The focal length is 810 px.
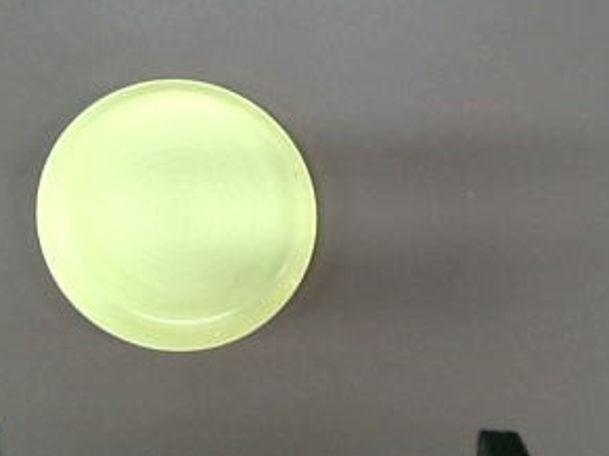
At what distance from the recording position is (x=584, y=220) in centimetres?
55.7

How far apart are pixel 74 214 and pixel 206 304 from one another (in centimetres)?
10.9

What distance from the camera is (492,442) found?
15.0 centimetres

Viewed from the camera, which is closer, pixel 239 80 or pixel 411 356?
pixel 239 80

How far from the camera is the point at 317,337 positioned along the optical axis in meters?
0.580

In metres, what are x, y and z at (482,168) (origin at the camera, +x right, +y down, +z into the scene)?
(0.120, -0.041, 0.548)

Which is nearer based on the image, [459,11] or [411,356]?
[459,11]

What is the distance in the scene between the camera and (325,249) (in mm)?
563

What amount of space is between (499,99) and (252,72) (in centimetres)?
16.5

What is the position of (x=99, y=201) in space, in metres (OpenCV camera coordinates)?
(-0.139, -0.018, 0.549)

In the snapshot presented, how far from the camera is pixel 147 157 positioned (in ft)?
1.778

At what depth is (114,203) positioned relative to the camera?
1.804 feet

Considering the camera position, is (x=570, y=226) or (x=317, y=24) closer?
(x=317, y=24)

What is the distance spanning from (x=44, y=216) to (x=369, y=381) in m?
0.253

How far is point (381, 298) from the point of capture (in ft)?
1.877

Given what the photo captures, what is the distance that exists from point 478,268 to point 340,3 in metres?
0.205

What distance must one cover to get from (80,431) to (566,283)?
0.361 meters

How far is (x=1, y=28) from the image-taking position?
521mm

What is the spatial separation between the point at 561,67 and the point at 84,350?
0.382m

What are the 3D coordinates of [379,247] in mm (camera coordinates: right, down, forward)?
(52, 13, 563)

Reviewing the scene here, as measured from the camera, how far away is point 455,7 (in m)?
0.519
